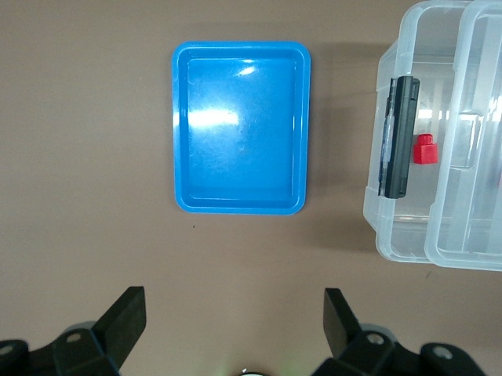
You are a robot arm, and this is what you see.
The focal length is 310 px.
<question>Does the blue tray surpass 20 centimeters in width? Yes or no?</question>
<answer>yes</answer>
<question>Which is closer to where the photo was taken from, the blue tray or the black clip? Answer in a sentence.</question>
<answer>From the camera's viewpoint, the closer of the blue tray and the black clip is the black clip.</answer>
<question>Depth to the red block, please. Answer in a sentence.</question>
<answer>The range from the camera to the red block is 57.2 centimeters.</answer>
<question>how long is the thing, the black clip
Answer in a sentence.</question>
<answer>The physical length of the black clip comes to roughly 17.7 centimeters.</answer>
